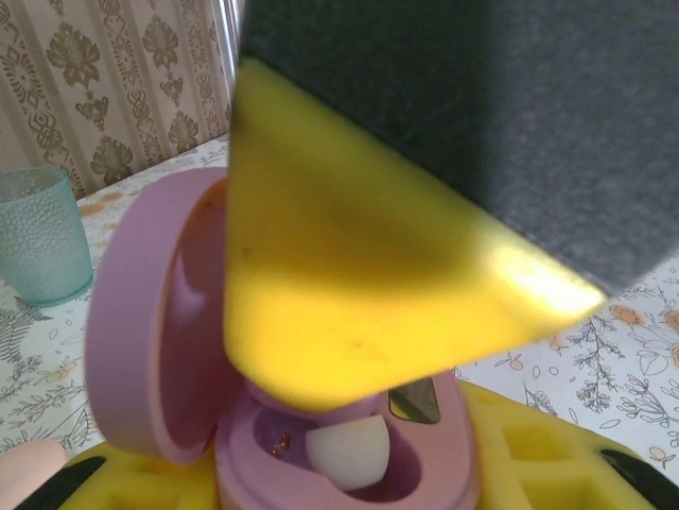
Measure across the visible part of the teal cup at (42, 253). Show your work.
Real size ≈ 11.5 cm
Edge pixels: (29, 169), (51, 304)
Size in the image = √((51 − 29)² + (304 − 169)²) = 137 px
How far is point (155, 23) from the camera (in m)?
0.600
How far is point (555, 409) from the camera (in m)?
0.239
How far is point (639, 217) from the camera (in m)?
0.032
